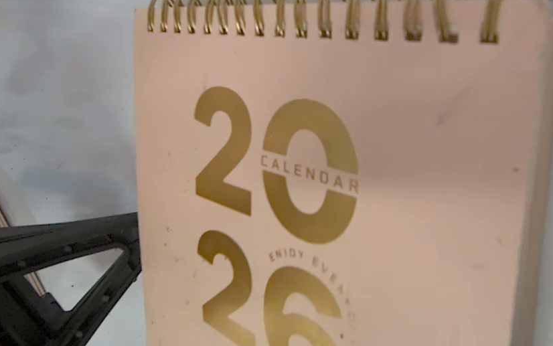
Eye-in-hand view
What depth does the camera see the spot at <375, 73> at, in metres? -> 0.097 m
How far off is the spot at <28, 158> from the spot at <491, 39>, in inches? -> 12.5 in
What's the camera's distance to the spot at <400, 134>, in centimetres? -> 9.5 cm
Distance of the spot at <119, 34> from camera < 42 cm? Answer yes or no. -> yes
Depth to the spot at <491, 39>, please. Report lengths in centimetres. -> 7.7 cm
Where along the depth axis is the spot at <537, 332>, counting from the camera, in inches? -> 3.9 in
